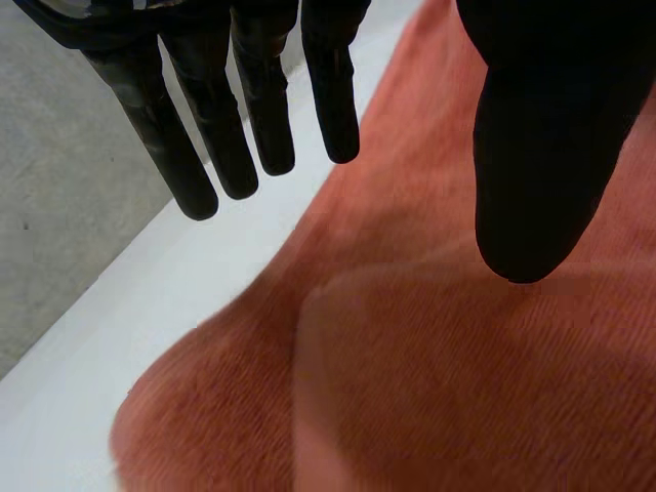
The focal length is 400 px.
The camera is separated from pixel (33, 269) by 48.8 centimetres.
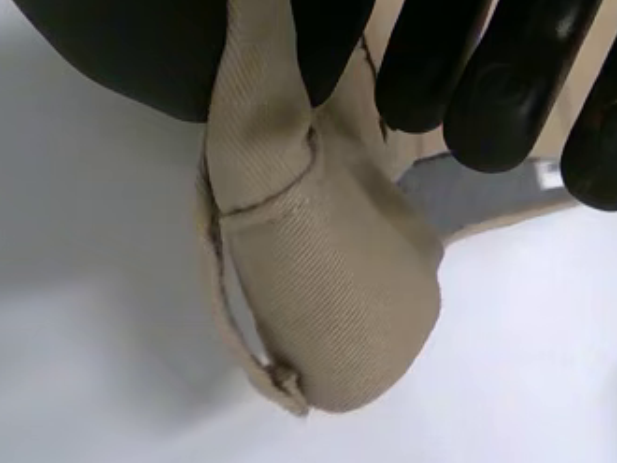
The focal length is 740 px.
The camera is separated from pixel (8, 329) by 17.7 centimetres.
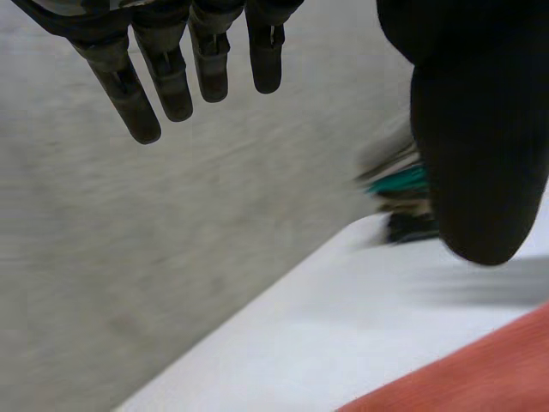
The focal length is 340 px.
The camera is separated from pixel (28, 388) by 47.4 centimetres.
